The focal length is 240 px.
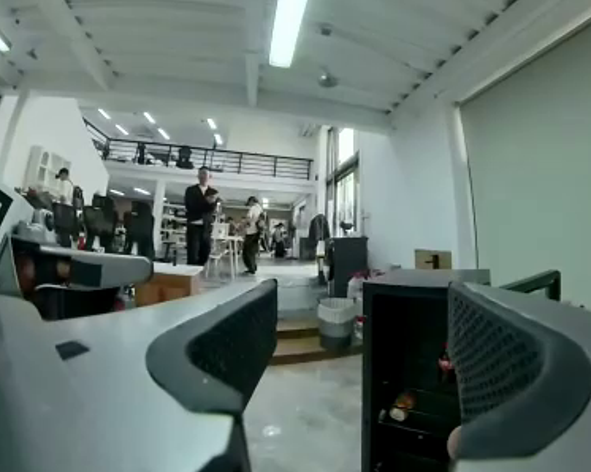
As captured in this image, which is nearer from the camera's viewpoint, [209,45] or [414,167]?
[209,45]

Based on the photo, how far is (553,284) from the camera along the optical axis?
19.42 inches

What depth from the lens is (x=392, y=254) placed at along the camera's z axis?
314.3cm

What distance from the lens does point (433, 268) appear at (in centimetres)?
212.6

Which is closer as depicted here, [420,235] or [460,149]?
[460,149]

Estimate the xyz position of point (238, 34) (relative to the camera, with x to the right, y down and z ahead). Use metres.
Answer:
(-0.618, -1.707, 1.657)

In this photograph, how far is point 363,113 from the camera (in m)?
2.807

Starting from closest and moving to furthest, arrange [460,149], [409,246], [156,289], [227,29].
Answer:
1. [227,29]
2. [460,149]
3. [156,289]
4. [409,246]

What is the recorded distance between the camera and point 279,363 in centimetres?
216.7

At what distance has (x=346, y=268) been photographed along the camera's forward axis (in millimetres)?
3254

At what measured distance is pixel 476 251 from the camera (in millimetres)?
1895

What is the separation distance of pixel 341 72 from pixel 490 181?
1.882m

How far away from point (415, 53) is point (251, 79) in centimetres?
168.2

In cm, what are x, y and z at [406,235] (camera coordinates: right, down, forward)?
(135.1, 3.6, 276.7)

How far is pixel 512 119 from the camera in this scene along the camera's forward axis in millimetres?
1266

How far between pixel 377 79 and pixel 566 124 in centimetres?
192.3

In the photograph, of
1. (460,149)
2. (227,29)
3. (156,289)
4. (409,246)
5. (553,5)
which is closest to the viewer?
(553,5)

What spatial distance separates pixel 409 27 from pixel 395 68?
58.8cm

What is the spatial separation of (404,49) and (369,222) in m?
2.724

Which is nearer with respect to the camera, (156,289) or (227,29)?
(227,29)

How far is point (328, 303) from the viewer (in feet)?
8.215

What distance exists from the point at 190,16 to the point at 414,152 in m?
2.712

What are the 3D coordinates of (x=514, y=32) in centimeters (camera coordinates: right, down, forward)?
(157.8, -145.1, 83.8)
